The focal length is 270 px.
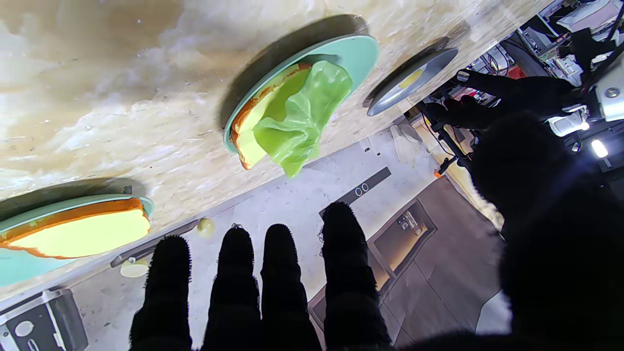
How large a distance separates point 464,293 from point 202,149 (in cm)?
102.0

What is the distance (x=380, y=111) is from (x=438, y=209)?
68.6cm

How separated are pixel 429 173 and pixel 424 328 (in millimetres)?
599

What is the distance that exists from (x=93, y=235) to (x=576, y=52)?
600 millimetres

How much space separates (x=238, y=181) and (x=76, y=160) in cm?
33.8

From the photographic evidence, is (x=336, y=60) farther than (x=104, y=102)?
Yes

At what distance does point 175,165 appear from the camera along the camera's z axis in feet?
0.970

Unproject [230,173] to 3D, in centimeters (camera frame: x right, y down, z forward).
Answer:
(-11.7, -0.1, 44.8)

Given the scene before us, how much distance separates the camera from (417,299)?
813 millimetres

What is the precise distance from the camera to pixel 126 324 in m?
0.453

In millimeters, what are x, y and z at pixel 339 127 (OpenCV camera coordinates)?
(86, -103, 592)

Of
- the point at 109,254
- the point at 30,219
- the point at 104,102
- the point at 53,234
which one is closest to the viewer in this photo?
the point at 104,102

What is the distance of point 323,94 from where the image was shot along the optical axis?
240mm

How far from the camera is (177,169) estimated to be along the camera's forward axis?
313mm

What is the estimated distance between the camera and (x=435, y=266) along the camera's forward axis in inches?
35.68

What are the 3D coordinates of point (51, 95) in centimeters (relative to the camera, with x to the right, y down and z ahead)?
(-12.9, -4.1, 13.6)

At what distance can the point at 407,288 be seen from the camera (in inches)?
32.06

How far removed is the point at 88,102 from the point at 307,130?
16.2 centimetres

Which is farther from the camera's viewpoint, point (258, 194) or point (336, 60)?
point (258, 194)

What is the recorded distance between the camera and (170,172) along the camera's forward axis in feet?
1.013

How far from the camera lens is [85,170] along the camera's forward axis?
0.696 feet

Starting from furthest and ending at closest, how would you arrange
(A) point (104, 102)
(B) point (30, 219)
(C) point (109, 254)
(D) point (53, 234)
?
(C) point (109, 254) → (D) point (53, 234) → (B) point (30, 219) → (A) point (104, 102)
